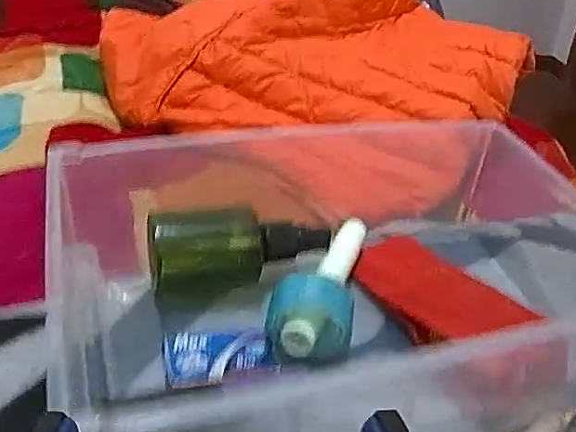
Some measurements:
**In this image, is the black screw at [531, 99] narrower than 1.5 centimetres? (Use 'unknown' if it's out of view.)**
unknown

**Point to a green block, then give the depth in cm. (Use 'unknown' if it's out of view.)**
unknown

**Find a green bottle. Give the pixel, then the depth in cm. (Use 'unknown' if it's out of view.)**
[214, 255], 27 centimetres

